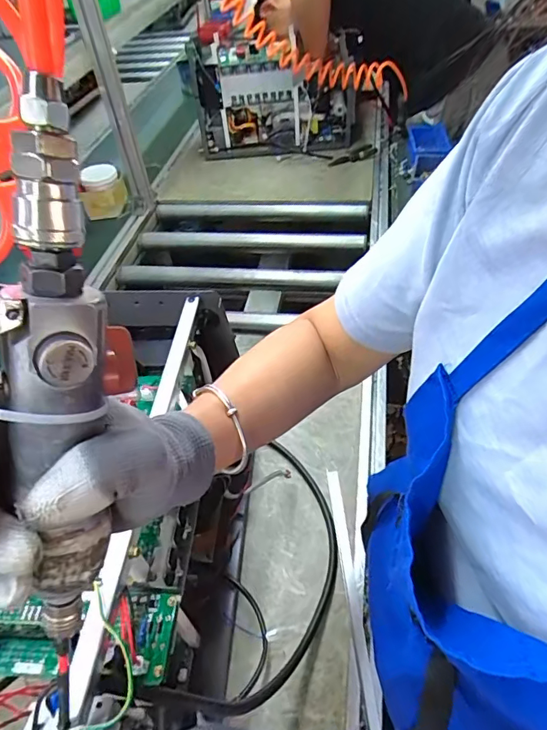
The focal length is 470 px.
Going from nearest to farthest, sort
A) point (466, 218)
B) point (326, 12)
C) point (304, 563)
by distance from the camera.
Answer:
point (466, 218) < point (304, 563) < point (326, 12)

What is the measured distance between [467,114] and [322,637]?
55.35 inches

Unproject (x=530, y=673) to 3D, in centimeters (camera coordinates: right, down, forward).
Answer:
(11.2, 13.5, 20.4)

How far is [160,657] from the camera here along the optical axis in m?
0.348

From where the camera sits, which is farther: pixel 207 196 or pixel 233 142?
pixel 233 142

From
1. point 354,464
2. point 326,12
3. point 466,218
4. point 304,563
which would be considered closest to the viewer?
point 466,218

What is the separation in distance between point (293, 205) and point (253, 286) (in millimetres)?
305

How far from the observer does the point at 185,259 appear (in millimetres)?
1273

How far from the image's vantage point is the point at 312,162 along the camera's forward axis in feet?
4.533

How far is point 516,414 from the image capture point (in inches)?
9.06

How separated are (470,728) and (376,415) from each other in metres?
0.446

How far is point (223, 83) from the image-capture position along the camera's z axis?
4.358ft

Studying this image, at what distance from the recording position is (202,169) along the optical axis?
1.442m

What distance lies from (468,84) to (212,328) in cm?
120.9

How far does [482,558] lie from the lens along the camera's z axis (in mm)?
271

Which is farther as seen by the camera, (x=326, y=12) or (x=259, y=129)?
(x=259, y=129)

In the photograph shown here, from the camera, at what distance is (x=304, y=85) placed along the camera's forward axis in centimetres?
131.6

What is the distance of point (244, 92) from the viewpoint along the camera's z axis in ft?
4.474

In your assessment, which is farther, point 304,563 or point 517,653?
point 304,563

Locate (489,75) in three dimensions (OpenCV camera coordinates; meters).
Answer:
(0.613, -0.819, 1.322)

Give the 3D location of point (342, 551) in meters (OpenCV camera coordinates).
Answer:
(0.092, 0.250, 0.624)

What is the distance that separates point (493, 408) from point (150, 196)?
1288mm

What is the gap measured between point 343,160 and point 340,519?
1.085 m
